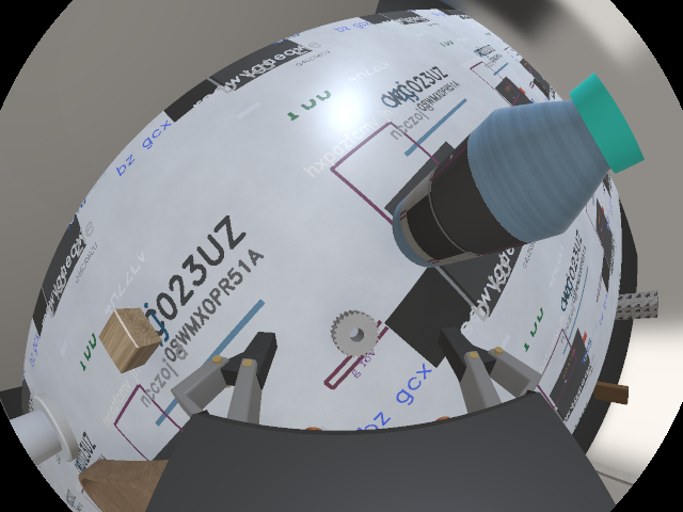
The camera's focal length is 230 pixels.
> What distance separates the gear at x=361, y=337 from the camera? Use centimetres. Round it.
13 centimeters
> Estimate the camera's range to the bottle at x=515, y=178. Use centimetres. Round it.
5 centimeters
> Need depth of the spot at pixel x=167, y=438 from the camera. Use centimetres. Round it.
10 centimeters
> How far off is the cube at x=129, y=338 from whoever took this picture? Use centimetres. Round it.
9 centimeters
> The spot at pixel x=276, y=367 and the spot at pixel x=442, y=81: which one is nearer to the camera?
the spot at pixel x=276, y=367
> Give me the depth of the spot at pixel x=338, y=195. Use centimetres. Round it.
15 centimeters
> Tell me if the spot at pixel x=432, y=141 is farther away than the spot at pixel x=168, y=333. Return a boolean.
true
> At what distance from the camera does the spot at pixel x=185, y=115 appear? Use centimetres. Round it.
14 centimeters
